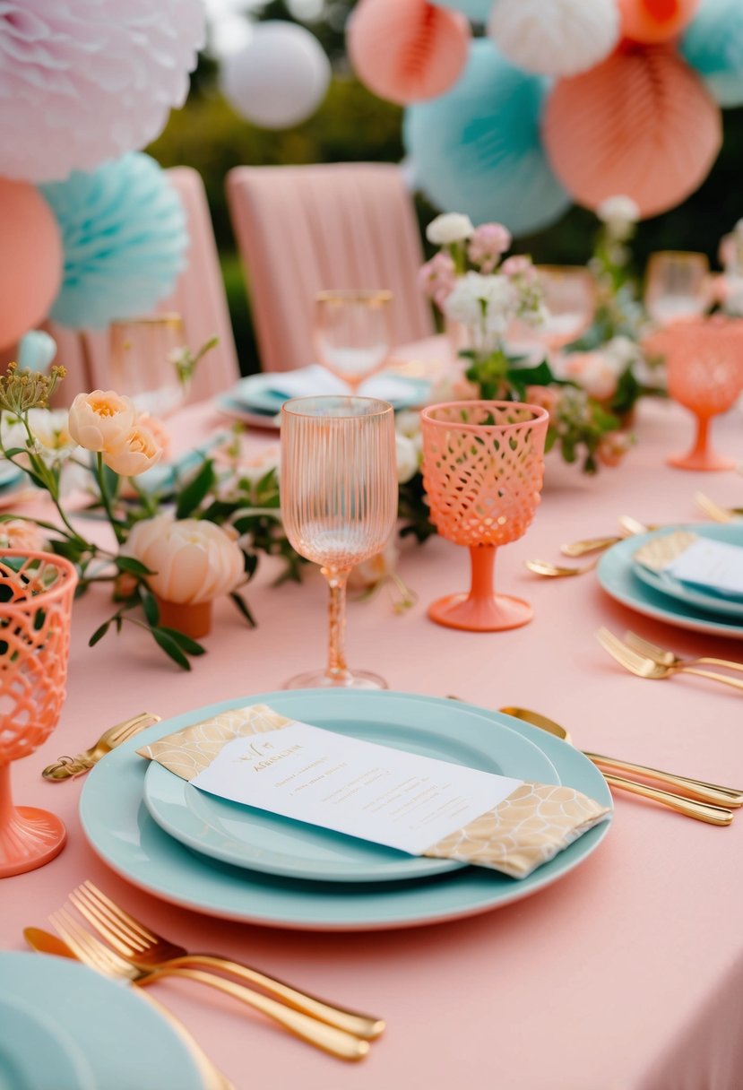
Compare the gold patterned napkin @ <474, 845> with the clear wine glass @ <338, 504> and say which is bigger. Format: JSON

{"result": "gold patterned napkin"}

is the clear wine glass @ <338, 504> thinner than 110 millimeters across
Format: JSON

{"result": true}

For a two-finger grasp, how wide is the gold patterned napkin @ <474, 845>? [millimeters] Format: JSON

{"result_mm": 64}

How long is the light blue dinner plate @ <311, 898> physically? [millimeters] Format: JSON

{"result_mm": 261}

